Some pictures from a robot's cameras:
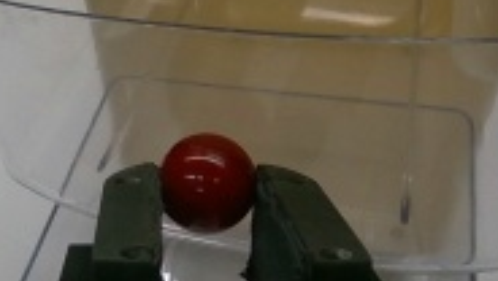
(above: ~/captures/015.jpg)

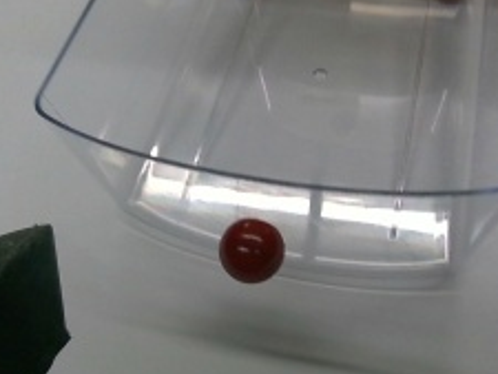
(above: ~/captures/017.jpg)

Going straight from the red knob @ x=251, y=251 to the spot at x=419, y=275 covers 64 mm.
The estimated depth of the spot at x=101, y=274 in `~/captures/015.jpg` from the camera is 72 mm.
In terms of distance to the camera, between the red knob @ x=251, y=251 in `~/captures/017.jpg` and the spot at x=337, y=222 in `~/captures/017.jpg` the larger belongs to the spot at x=337, y=222 in `~/captures/017.jpg`.
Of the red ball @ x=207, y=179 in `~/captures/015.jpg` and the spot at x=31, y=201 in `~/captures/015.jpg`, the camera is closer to the red ball @ x=207, y=179 in `~/captures/015.jpg`.
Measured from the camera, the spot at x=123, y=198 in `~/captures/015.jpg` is 90 mm away.
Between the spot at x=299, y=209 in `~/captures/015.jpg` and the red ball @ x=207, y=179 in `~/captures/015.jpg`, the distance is 20 mm.
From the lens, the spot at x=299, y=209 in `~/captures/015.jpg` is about 90 mm away.
